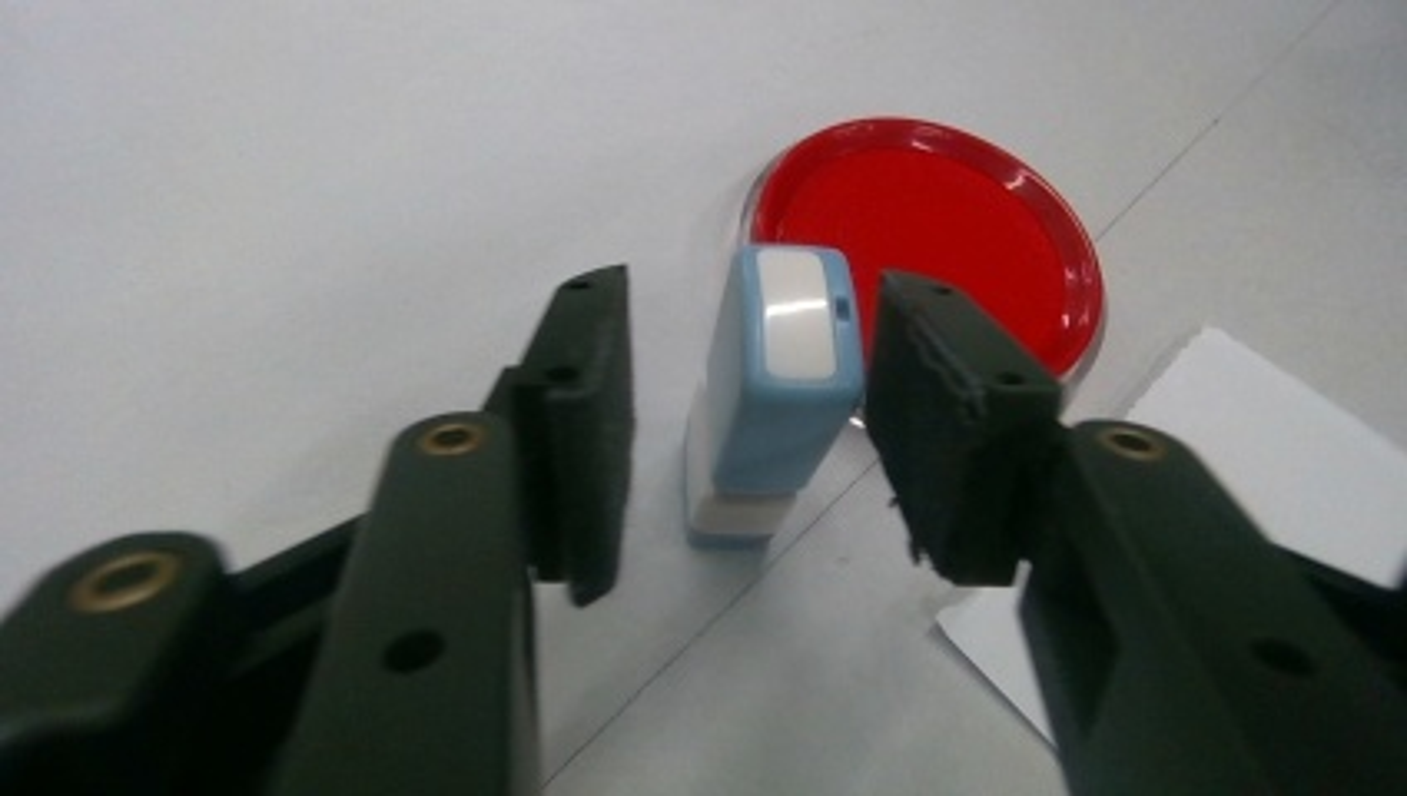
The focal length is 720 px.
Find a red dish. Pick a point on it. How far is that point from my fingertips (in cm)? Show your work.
Where the fingertips would meet: at (735, 367), depth: about 10.8 cm
Red dish: at (890, 190), depth: about 15.9 cm
Ahead = object depth - fingertip depth = 15.9 - 10.8 = 5.1 cm
Right of the fingertips: about 3.7 cm
Down from the fingertips: about -4.1 cm
Distance = sqrt(ahead^2 + right^2 + down^2) = sqrt(5.1^2 + 3.7^2 + (-4.1)^2) = 7.5 cm
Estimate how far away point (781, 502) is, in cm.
10.9
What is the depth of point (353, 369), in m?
0.138
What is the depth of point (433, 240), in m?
0.154
